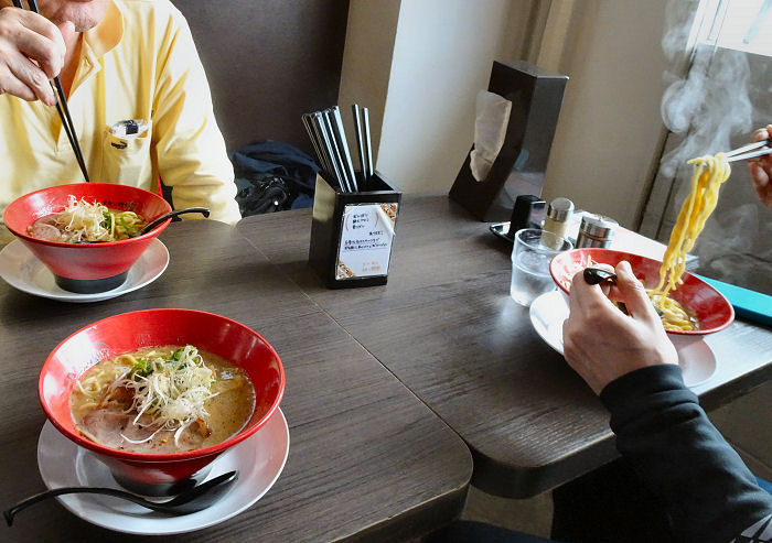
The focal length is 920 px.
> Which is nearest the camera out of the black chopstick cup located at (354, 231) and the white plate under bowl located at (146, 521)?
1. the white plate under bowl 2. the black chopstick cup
1.
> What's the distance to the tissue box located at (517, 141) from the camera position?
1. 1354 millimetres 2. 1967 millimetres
1.
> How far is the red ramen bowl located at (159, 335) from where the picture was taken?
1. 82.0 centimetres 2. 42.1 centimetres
1.
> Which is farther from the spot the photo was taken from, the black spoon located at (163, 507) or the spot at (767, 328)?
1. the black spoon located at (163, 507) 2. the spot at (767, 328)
2.
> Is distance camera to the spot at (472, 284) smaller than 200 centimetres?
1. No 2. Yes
2.
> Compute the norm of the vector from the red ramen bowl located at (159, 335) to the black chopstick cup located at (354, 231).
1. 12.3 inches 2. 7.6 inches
1.
